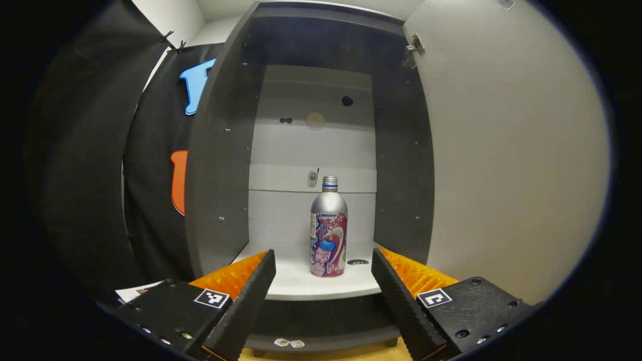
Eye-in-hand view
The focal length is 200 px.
**Question:** Give me the depth of the point at (340, 107).
**Answer:** 524 millimetres.

**Question:** From where this photo was taken, how far away is the point at (244, 237)?
**Answer:** 430 millimetres.

**Question:** Farther one, the point at (255, 294) or the point at (419, 213)?
**Answer:** The point at (419, 213).

**Question:** Which object has the greater depth, the point at (245, 252) or the point at (484, 115)?
**Answer:** The point at (245, 252).

